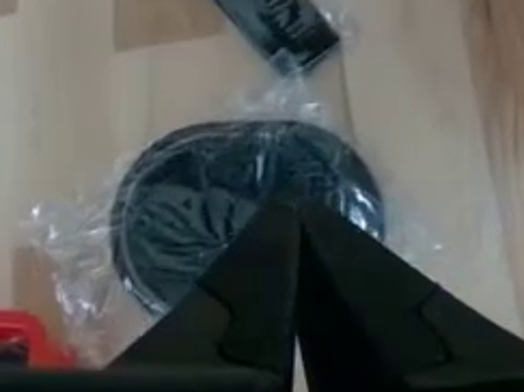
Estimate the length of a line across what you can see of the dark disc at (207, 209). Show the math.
True size ≈ 9.3 cm
Endpoints: (113, 241), (359, 158)
Size in the image = √((359 − 113)² + (241 − 158)²) = 260 px
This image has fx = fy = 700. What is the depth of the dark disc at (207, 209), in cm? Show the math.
Depth = focal length × true size ÷ size in the image = 700 × 9.3 ÷ 260 = 25.0 cm
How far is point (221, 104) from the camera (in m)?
0.266
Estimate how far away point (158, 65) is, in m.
0.277
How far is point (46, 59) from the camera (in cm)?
28.9
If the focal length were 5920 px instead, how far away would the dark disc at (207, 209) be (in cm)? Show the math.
Depth = focal length × true size ÷ size in the image = 5920 × 9.3 ÷ 260 = 211.8 cm
